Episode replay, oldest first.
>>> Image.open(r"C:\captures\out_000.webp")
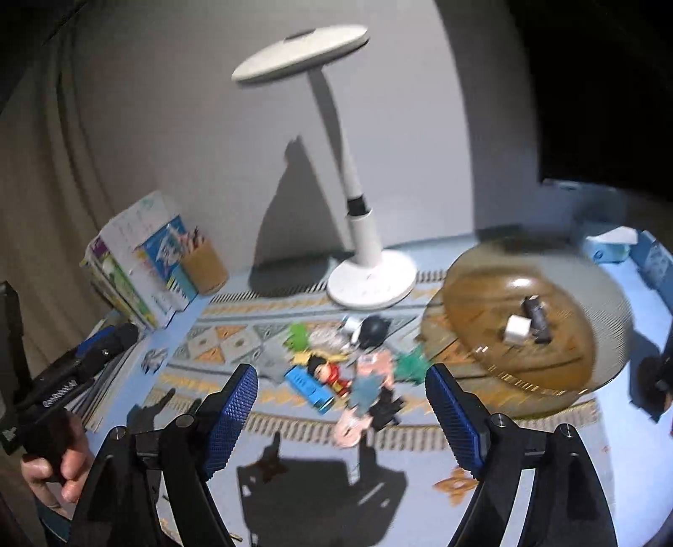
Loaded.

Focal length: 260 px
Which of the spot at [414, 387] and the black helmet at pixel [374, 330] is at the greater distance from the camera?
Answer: The black helmet at pixel [374, 330], I'd say.
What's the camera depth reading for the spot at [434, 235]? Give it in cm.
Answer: Looks like 47.2 cm.
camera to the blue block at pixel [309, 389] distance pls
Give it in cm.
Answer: Roughly 30.2 cm from the viewpoint.
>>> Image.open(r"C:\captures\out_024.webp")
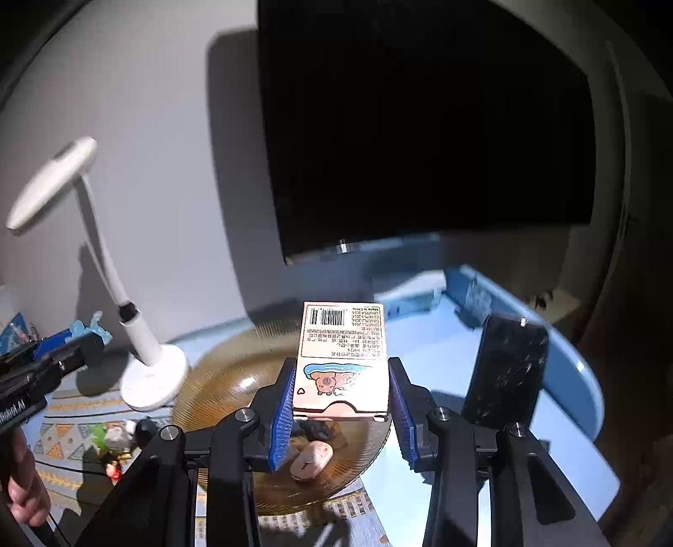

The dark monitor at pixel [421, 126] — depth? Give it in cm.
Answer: The dark monitor at pixel [421, 126] sits about 29.0 cm away.
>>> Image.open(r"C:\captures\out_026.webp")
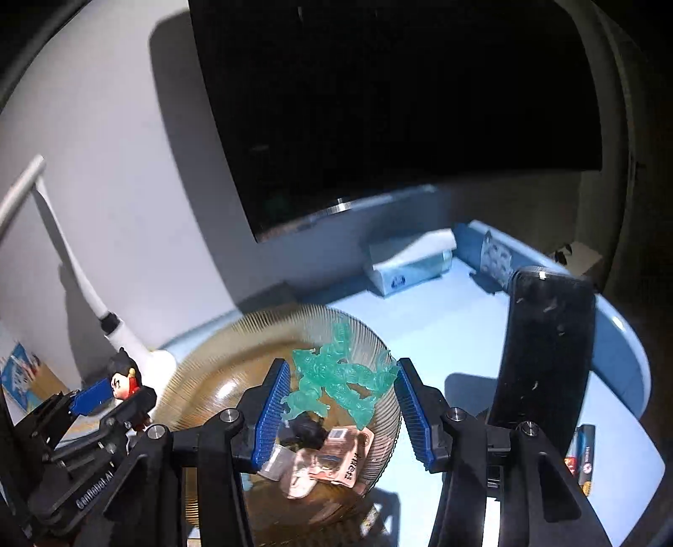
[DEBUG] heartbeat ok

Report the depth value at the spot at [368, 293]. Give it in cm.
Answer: It's 42.4 cm away.
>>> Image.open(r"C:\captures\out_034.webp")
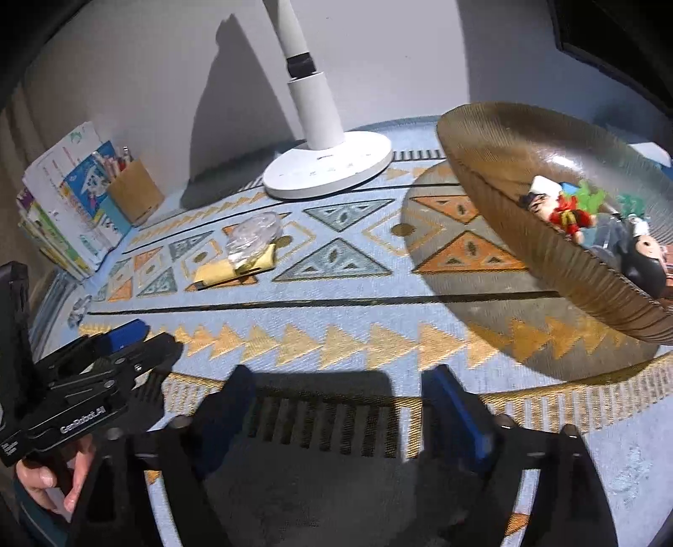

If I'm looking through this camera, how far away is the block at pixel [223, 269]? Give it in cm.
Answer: 19.5 cm from the camera.
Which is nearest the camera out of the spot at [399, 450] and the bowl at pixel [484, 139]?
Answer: The spot at [399, 450], I think.
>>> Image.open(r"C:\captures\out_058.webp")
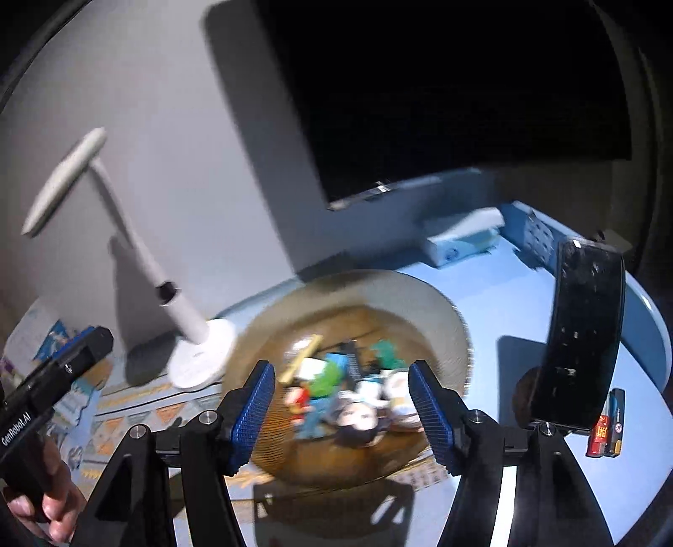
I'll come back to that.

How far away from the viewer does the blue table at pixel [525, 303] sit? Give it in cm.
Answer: Somewhere near 30.2 cm.
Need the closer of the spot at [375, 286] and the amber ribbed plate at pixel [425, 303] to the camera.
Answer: Looks like the amber ribbed plate at pixel [425, 303].
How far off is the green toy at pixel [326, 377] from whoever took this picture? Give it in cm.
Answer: I'd say 27.1 cm.
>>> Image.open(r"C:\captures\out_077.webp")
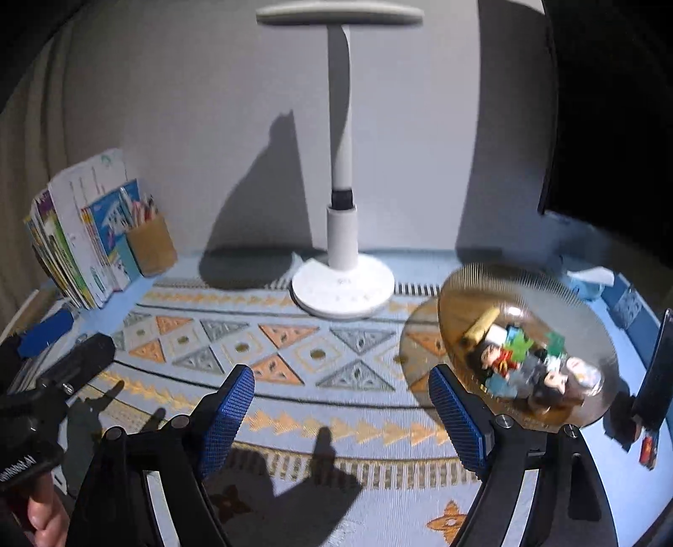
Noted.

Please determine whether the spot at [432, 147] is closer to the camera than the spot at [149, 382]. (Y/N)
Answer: N.
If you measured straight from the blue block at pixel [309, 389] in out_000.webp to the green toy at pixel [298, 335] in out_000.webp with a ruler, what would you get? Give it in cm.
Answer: 9.0 cm
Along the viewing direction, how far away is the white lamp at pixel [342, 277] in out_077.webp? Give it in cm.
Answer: The camera is 39.7 cm from the white lamp at pixel [342, 277] in out_077.webp.
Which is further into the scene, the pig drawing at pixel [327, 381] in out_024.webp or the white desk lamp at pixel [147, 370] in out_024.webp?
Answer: It's the white desk lamp.
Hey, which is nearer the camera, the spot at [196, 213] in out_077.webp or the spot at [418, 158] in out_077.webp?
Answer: Going with the spot at [418, 158] in out_077.webp.
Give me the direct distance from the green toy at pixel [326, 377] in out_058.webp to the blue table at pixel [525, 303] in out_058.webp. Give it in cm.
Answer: Approximately 29.2 cm.
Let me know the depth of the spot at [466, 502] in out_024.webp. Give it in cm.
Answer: Roughly 4.0 cm.
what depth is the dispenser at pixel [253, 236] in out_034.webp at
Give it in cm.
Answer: It's roughly 18.8 cm from the lens.
